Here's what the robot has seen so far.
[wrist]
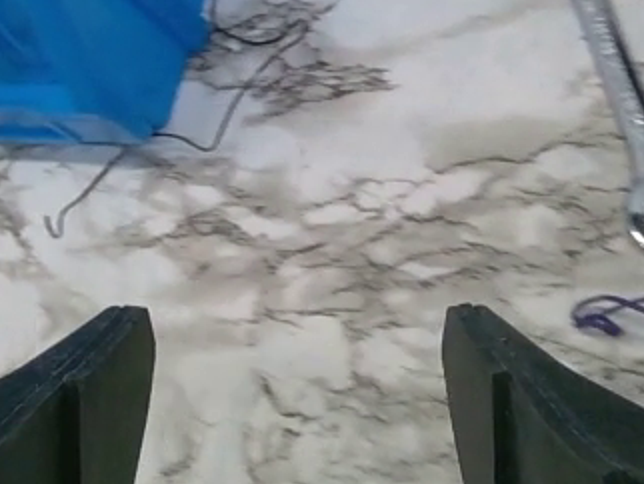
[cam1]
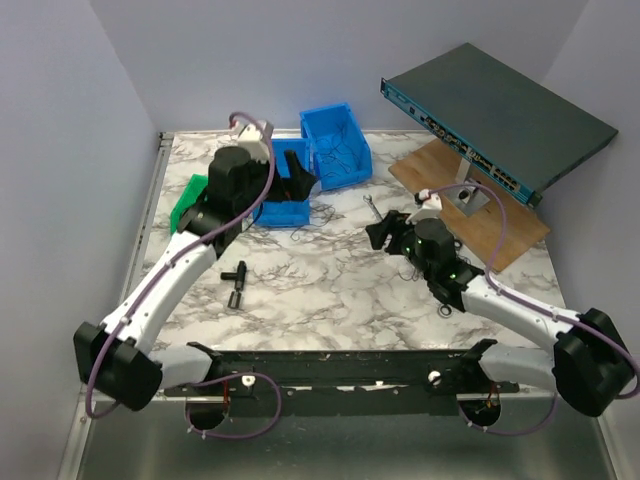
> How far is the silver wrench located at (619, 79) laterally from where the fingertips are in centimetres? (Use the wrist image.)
For the silver wrench located at (619, 79): 11.4 cm right.
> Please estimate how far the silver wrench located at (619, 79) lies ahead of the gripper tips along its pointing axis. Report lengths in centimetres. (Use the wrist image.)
Close to 14.4 cm.
